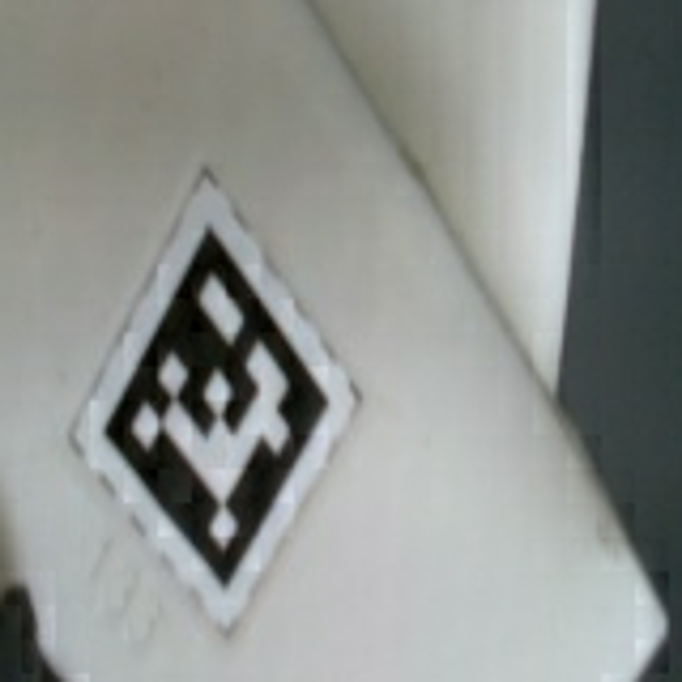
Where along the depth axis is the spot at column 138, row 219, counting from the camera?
78 millimetres

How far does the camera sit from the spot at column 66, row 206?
77 millimetres

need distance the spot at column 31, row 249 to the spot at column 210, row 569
32 millimetres

